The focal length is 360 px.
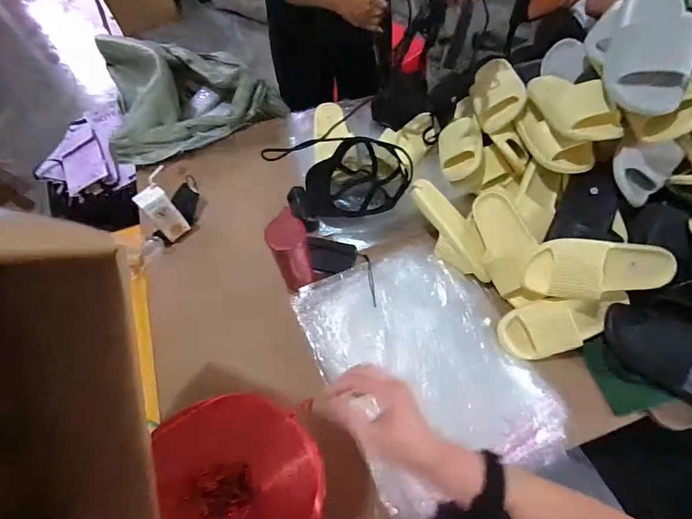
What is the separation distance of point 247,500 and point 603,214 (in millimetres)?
836

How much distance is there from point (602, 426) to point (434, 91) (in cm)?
89.2

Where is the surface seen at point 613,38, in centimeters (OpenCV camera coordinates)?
(49.3, -40.7, 66.6)

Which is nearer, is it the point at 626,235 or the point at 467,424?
the point at 467,424

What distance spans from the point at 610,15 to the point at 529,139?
10.23 inches

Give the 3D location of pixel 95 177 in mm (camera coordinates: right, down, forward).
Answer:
(-721, -235, 1041)

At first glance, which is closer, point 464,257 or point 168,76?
point 464,257

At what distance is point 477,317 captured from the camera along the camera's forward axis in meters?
0.72

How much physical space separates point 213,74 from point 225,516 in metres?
1.13

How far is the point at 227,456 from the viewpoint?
0.55 m

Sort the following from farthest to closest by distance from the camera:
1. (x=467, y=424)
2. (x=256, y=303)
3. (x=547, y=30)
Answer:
(x=547, y=30) > (x=256, y=303) > (x=467, y=424)

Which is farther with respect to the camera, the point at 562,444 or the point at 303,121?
the point at 303,121

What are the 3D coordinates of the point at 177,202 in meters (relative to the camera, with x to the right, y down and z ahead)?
(-0.396, -0.133, 0.848)

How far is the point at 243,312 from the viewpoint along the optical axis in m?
0.78

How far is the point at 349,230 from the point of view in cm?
84.9

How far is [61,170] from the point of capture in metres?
1.09

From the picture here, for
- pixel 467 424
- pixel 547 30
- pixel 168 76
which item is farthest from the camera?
pixel 547 30

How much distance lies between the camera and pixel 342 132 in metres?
0.95

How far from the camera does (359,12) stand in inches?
32.36

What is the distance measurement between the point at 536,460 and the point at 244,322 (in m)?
0.62

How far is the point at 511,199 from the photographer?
79.7cm

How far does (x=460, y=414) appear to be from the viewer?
0.65 meters

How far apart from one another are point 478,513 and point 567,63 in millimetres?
997
